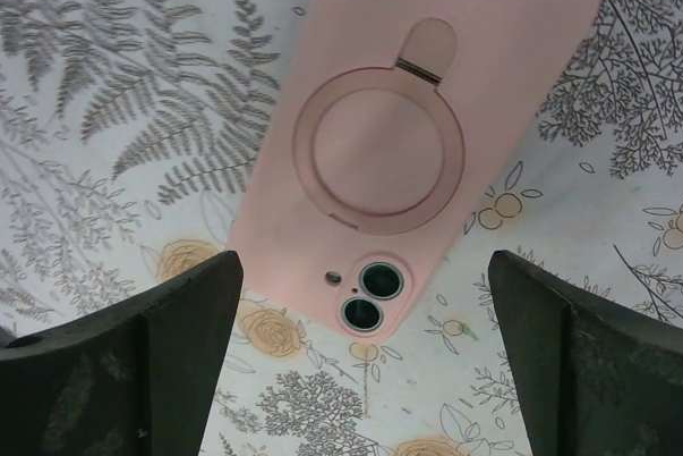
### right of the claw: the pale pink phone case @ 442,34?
Yes.

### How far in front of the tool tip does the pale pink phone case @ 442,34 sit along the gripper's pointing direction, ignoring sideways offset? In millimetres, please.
47 millimetres.

